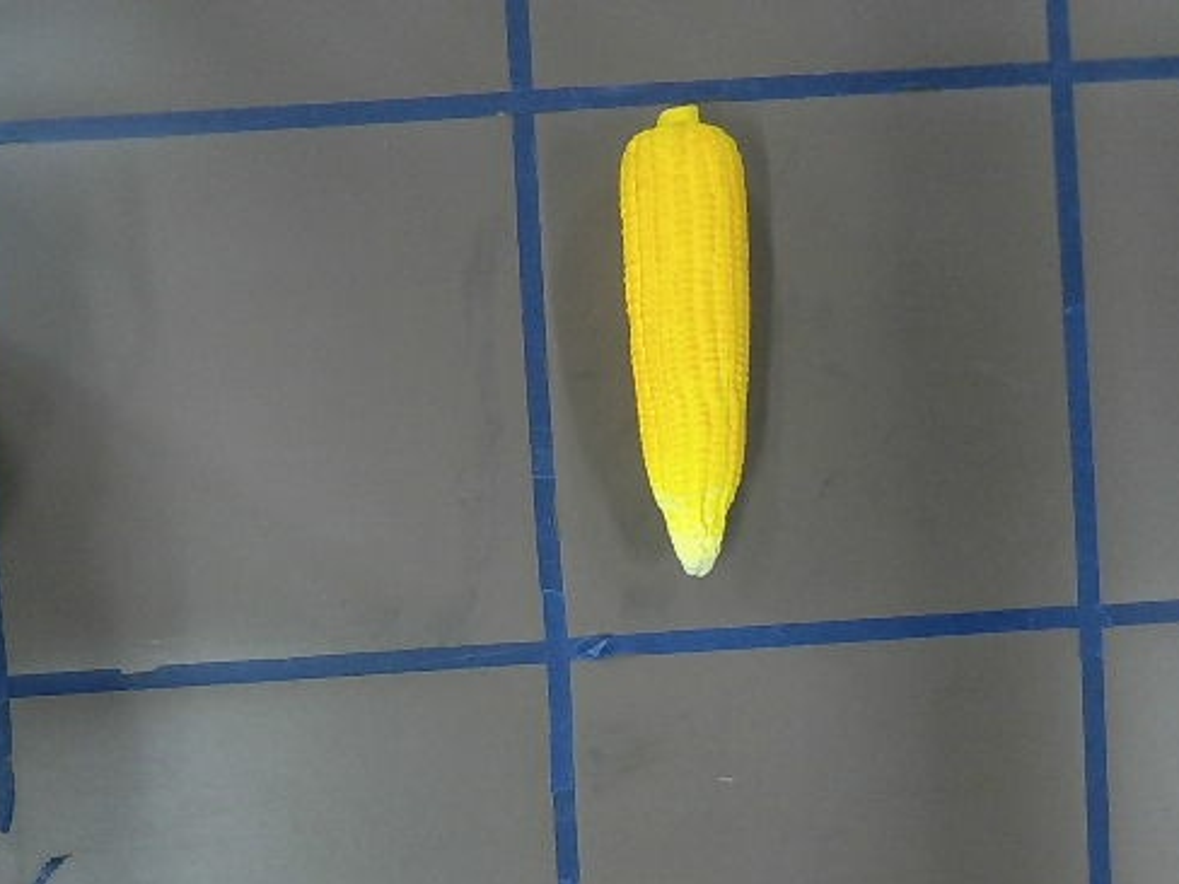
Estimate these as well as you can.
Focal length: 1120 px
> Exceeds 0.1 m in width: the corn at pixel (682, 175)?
no
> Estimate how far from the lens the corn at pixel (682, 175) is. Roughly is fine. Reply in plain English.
Depth: 0.44 m.
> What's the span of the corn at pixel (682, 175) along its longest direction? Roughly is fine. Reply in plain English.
Roughly 0.19 m.
